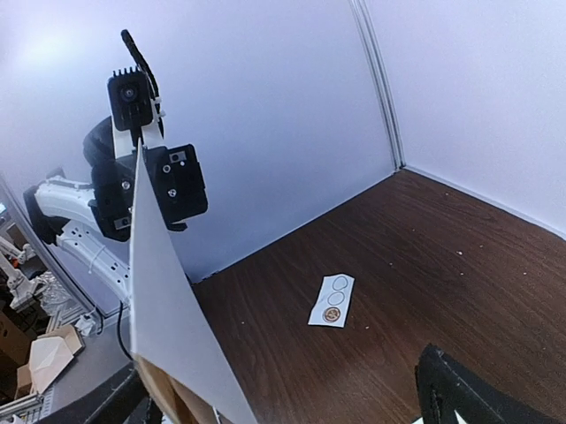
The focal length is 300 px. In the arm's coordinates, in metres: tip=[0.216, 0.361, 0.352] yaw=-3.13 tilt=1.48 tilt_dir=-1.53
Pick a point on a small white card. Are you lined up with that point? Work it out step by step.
Small white card: pixel (329, 313)
Spot straight below the gripper: below the image
Offset right in the image ≈ -0.033 m
Offset up in the image ≈ 0.306 m
Image right, in the arm's axes = (cos(yaw), sin(yaw)) = (cos(-3.13), sin(-3.13)) = (-1.000, -0.012)
Image up, in the arm's axes = (-sin(yaw), cos(yaw)) = (0.012, -1.000)
Move = offset right × image right + offset up × image up = -0.033 × (-1.000, -0.012) + 0.306 × (0.012, -1.000) = (0.037, -0.306) m
New position = tip + move = (0.216, 0.361) + (0.037, -0.306) = (0.253, 0.055) m
Distance to move = √(0.037² + (-0.306)²) = 0.308 m
Lined up (within 0.02 m)? 0.308 ≥ 0.02, so no
